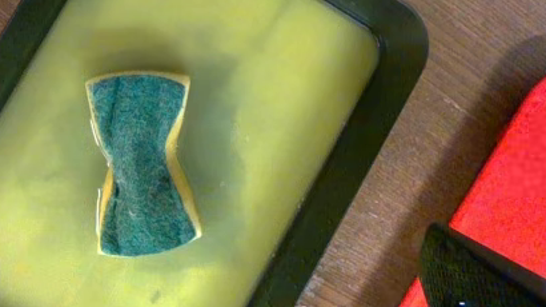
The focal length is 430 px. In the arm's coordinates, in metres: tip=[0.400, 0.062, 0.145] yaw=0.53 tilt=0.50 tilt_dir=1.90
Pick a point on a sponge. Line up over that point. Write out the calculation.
Sponge: at (139, 166)
Where the gripper would land: (180, 170)
Offset right in the image: about -0.020 m
Offset up in the image: about 0.003 m
Image right, in the arm's axes = (cos(yaw), sin(yaw)) = (cos(0.53), sin(0.53)) = (0.863, 0.506)
Image up, in the arm's axes = (-sin(yaw), cos(yaw)) = (-0.506, 0.863)
Move = offset right * image right + offset up * image up = -0.020 * (0.863, 0.506) + 0.003 * (-0.506, 0.863) = (-0.019, -0.008) m
New position = tip + move = (0.400, 0.062) + (-0.019, -0.008) = (0.381, 0.054) m
Length of the move = sqrt((-0.019)^2 + (-0.008)^2) = 0.021 m
Lined up already (within 0.02 m)? 0.021 >= 0.02, so no
